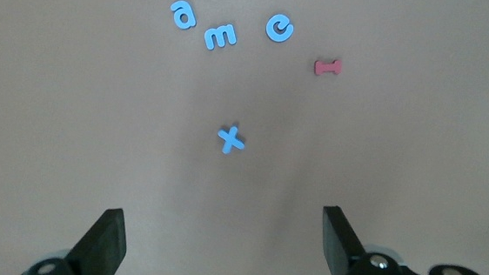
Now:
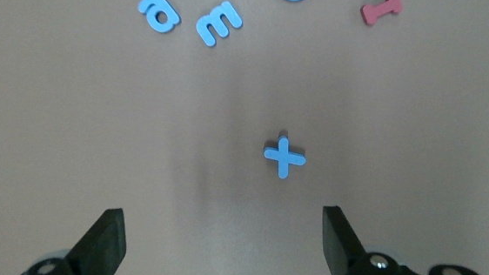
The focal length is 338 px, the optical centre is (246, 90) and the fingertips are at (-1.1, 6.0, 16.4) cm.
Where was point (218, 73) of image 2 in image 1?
[207, 69]
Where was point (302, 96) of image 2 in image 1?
[257, 104]
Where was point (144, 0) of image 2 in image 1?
[176, 2]
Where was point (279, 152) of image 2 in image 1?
[228, 135]
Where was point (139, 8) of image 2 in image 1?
[171, 6]
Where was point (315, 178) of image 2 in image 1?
[247, 161]
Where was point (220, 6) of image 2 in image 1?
[225, 26]
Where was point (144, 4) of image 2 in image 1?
[176, 6]
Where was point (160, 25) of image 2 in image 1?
[181, 23]
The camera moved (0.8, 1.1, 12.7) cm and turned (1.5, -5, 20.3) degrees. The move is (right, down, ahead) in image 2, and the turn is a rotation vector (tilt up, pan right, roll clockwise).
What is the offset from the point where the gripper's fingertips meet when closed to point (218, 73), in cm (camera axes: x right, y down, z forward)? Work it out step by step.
Match in image 1: (207, 69)
Lens distortion: small, but there's too little parallax to triangulate reliably
Depth by eye ≈ 29.5 cm
Right of the camera = (x − centre x) × depth ÷ focal length = (218 − 246) × 29.5 ÷ 338 = -2.4 cm
Down from the camera = (y − centre y) × depth ÷ focal length = (73 − 90) × 29.5 ÷ 338 = -1.5 cm
Offset = (right, down, depth) − fingertips = (-2.4, -1.5, 29.5) − (-1.1, 6.0, 16.4) = (-1.3, -7.5, 13.1) cm
Between the fingers? no
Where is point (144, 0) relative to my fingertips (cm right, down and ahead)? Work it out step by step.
Match in image 1: (176, 2)
Lens distortion: small
Without the rotation = (176, 2) rotated by (-1.5, 5, -20.3) degrees = (182, 37)
Parallax in x = 182 − 144 = 38 px
Pixels from centre = 182 − 246 = -64 px
Depth = (focal length × move right − pixels from centre × move ahead) ÷ parallax = (338 × 0.8 − (-64) × 12.7) ÷ 38 = (270.4 − (-812.8)) ÷ 38 = 1083.2 ÷ 38 = 28.5 cm
Right of the camera = (x − centre x) × depth ÷ focal length = (144 − 246) × 28.5 ÷ 338 = -8.6 cm
Down from the camera = (y − centre y) × depth ÷ focal length = (0 − 90) × 28.5 ÷ 338 = -7.6 cm
Offset = (right, down, depth) − fingertips = (-8.6, -7.6, 28.5) − (-1.1, 6.0, 16.4) = (-7.5, -13.6, 12.1) cm
Between the fingers? no
